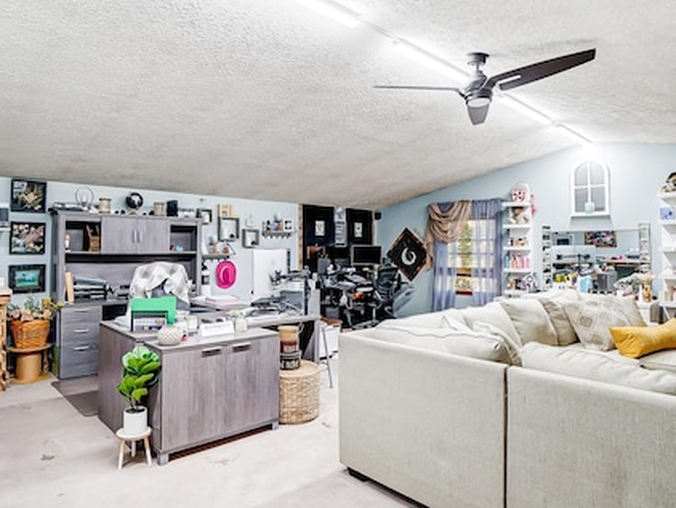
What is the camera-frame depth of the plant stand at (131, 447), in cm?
290.6
